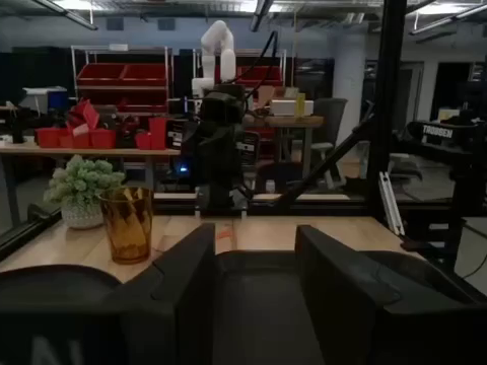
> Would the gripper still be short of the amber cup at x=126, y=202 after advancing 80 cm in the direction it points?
no
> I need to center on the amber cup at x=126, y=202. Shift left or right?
left
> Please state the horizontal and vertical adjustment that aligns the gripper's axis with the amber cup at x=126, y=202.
left: 17.7 cm, down: 14.4 cm
